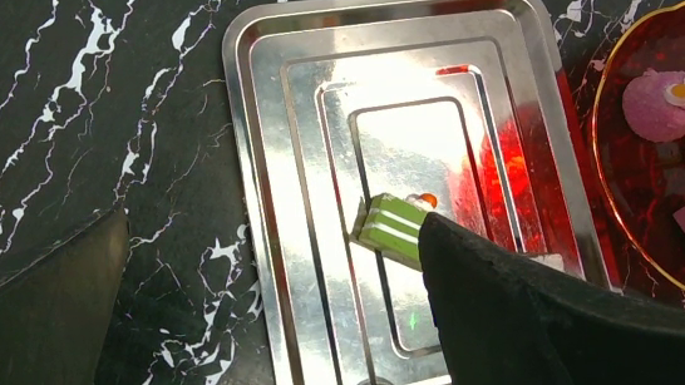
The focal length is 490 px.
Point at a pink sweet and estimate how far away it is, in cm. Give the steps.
Pixel: (655, 119)
Opposite edges: (654, 72), (654, 141)
Size in pixels = 141 - 72 = 69 px
Physical size: about 5.3 cm
Distance = focal length * physical size / size in pixels = 490 * 5.3 / 69 = 37.6 cm
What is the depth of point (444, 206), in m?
0.36
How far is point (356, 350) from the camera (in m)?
0.33
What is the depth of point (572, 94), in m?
0.39
